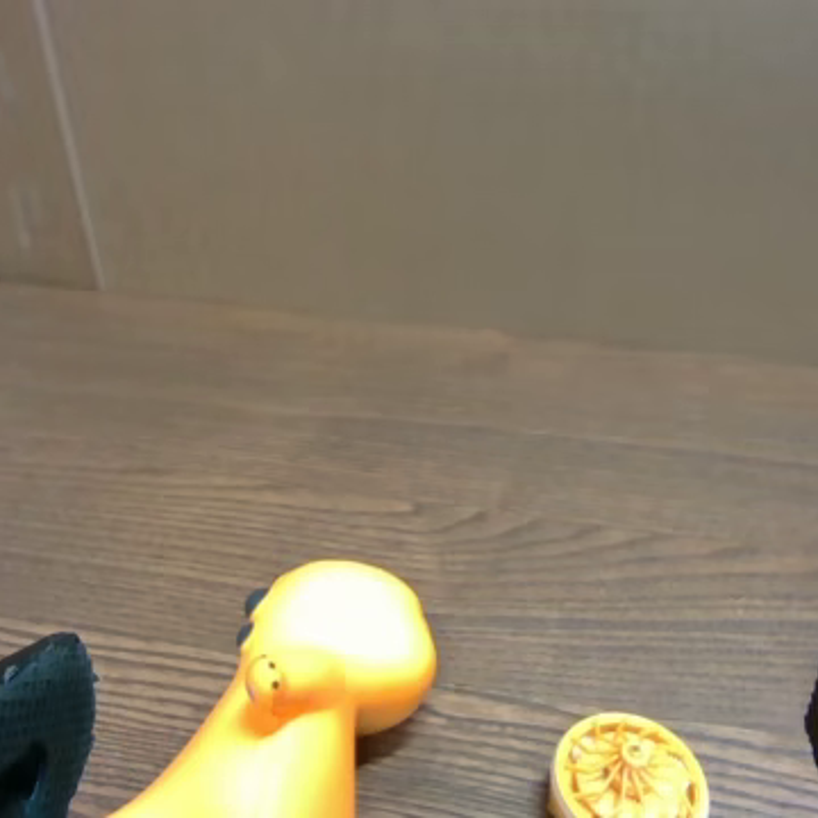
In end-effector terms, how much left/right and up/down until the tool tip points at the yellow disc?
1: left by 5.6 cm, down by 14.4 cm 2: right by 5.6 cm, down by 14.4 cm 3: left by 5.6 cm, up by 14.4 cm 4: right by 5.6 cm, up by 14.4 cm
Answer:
2
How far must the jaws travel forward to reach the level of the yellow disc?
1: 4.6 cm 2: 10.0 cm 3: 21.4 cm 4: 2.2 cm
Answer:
2
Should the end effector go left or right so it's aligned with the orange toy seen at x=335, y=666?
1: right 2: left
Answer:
2
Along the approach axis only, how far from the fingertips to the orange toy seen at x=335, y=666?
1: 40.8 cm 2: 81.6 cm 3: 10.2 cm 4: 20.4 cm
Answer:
3
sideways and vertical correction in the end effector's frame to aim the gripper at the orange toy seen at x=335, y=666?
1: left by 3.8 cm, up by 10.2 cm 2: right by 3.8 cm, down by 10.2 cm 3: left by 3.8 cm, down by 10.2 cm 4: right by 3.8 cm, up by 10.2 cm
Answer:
3
